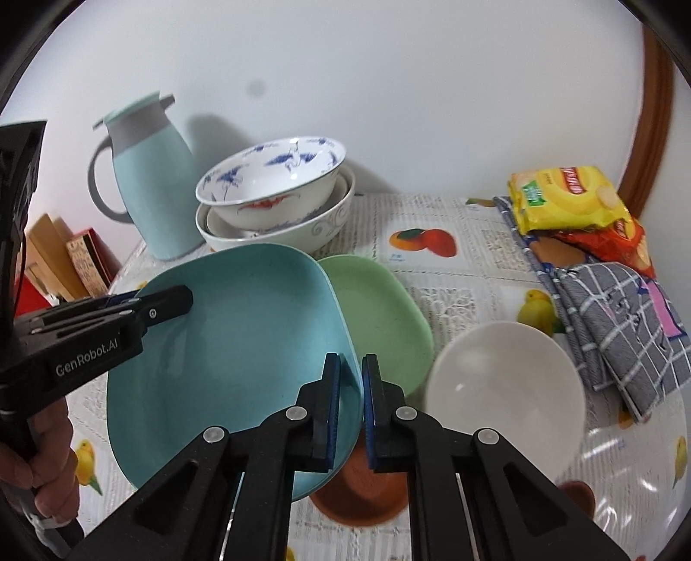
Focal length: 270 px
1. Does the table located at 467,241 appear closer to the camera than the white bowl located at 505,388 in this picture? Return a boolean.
False
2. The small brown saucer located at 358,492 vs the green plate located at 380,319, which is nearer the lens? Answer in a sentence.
The small brown saucer is closer.
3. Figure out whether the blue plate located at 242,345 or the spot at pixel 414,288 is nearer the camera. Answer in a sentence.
Pretty sure it's the blue plate located at 242,345.
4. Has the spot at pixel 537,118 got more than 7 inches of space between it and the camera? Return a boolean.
True
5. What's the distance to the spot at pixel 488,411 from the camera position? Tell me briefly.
7.0 inches from the camera.
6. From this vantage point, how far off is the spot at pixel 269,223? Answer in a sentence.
It's 9.7 inches away.
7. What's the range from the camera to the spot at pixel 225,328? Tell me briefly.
5.9 inches from the camera.
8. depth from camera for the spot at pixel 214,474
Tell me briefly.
1.9 inches, roughly.
